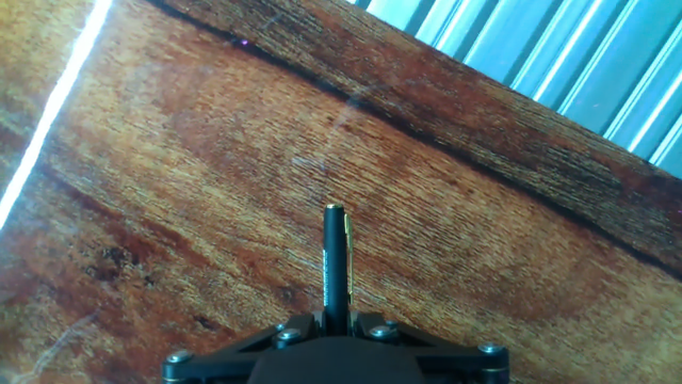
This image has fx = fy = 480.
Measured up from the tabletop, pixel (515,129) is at 0 millimetres.
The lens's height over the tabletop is 359 millimetres.
